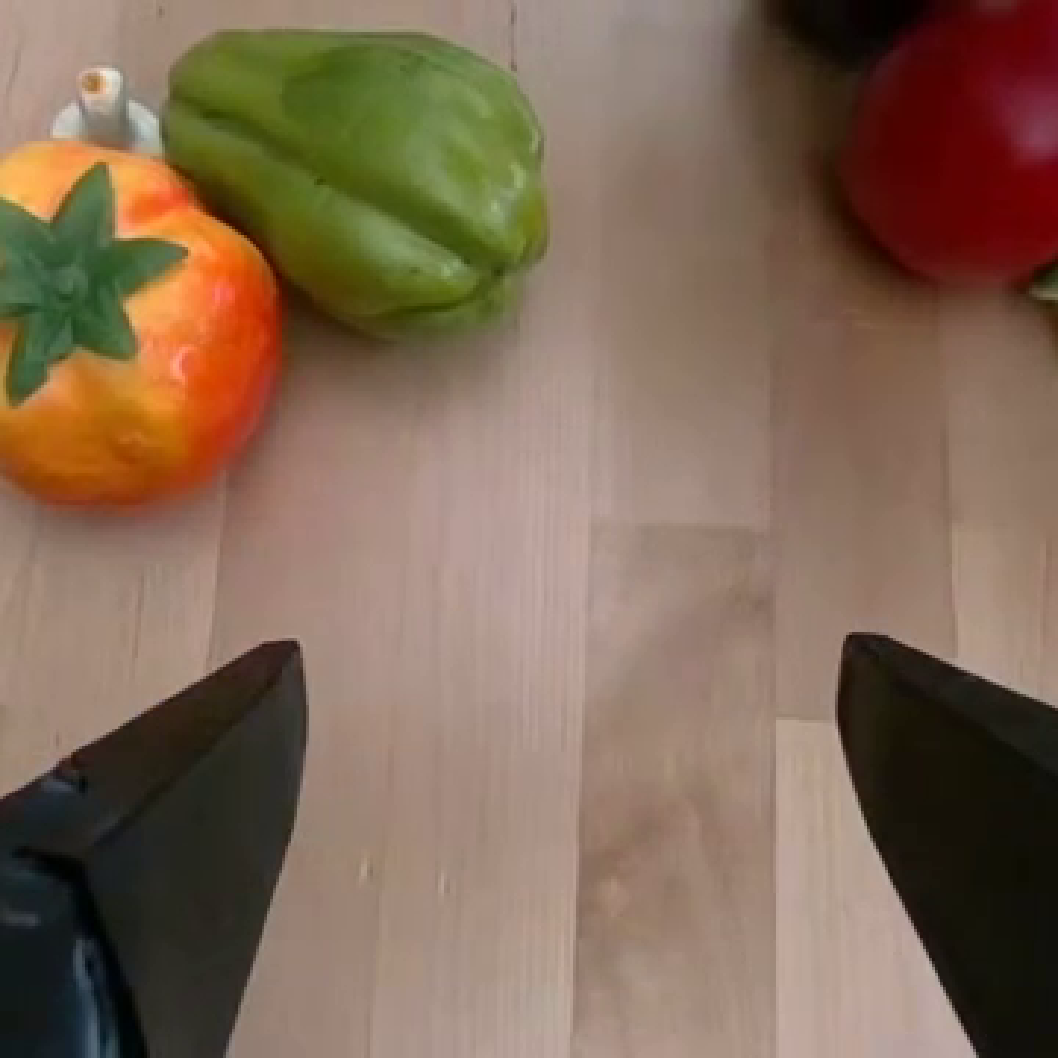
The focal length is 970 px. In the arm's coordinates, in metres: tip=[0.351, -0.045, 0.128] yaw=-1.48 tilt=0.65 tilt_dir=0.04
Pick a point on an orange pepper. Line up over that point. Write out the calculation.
Orange pepper: at (113, 427)
Where the gripper would land: (492, 764)
Offset right in the picture ≈ -0.081 m
Offset up in the picture ≈ 0.064 m
Picture right, in the arm's axes = (cos(yaw), sin(yaw)) = (cos(-1.48), sin(-1.48)) = (0.091, -0.996)
Picture up, in the arm's axes = (-sin(yaw), cos(yaw)) = (0.996, 0.091)
Move = offset right × picture right + offset up × picture up = -0.081 × (0.091, -0.996) + 0.064 × (0.996, 0.091) = (0.056, 0.086) m
Target = tip + move = (0.351, -0.045) + (0.056, 0.086) = (0.407, 0.041) m
Distance to move = √(0.056² + 0.086²) = 0.103 m
Lined up to begin with (within 0.02 m)? 0.103 ≥ 0.02, so no
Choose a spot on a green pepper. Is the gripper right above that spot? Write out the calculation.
Green pepper: at (348, 136)
Where the gripper would land: (492, 764)
Offset right in the picture ≈ -0.034 m
Offset up in the picture ≈ 0.129 m
Picture right, in the arm's axes = (cos(yaw), sin(yaw)) = (cos(-1.48), sin(-1.48)) = (0.091, -0.996)
Picture up, in the arm's axes = (-sin(yaw), cos(yaw)) = (0.996, 0.091)
Move = offset right × picture right + offset up × picture up = -0.034 × (0.091, -0.996) + 0.129 × (0.996, 0.091) = (0.125, 0.046) m
Target = tip + move = (0.351, -0.045) + (0.125, 0.046) = (0.476, 0.001) m
Distance to move = √(0.125² + 0.046²) = 0.133 m
Lined up (within 0.02 m)? 0.133 ≥ 0.02, so no
